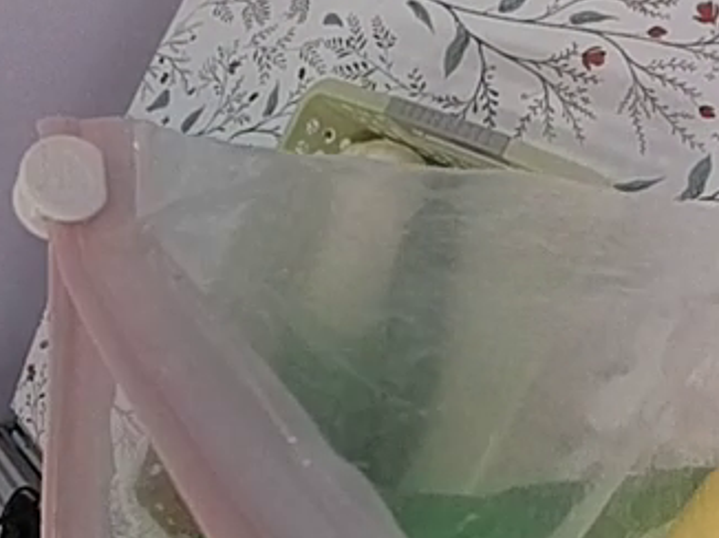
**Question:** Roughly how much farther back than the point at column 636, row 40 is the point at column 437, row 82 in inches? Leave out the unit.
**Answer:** 3.1

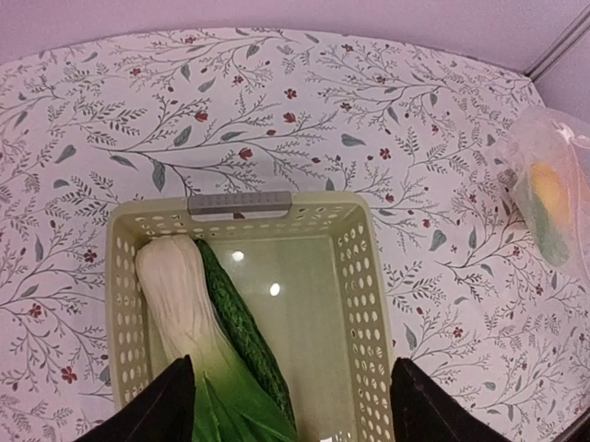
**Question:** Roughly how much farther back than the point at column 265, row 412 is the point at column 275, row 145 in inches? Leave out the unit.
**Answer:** 5.9

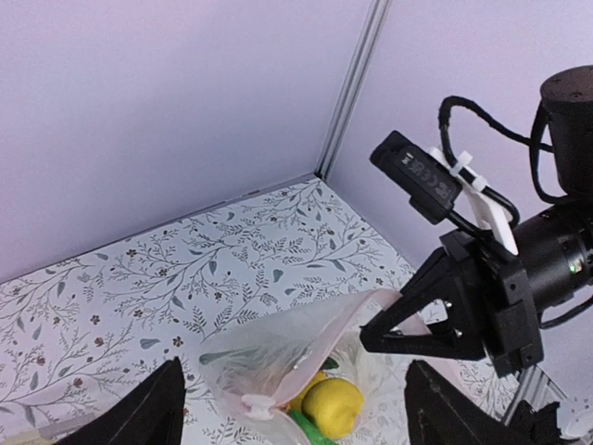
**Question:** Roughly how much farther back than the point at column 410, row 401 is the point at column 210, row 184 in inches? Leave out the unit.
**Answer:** 21.4

